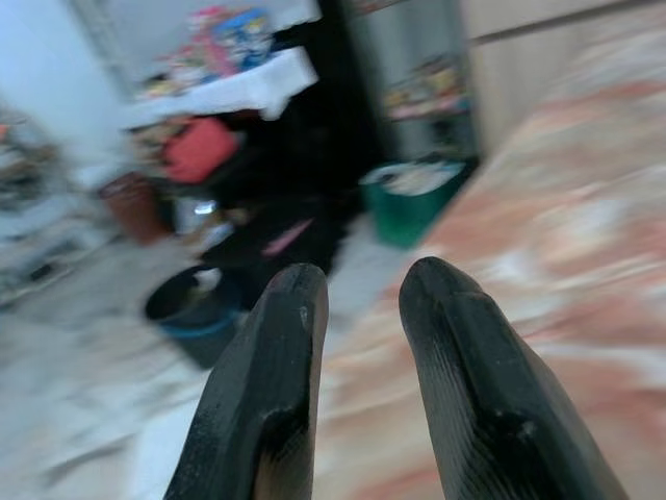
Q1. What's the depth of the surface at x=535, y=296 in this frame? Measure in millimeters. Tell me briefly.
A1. In this image, the depth of the surface at x=535, y=296 is roughly 247 millimeters.

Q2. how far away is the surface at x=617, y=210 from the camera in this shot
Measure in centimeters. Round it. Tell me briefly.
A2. The surface at x=617, y=210 is at a depth of 29 centimeters.

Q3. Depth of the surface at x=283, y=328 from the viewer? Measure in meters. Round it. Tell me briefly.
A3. The distance between the lens and the surface at x=283, y=328 is 0.07 meters.

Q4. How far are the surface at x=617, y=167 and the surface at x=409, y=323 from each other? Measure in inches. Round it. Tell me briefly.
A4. The Euclidean distance from the surface at x=617, y=167 to the surface at x=409, y=323 measures 13 inches.

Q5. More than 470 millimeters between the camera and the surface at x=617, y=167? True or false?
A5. false

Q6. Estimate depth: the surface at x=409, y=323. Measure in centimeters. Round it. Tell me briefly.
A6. The estimated depth of the surface at x=409, y=323 from the camera is 10 centimeters.

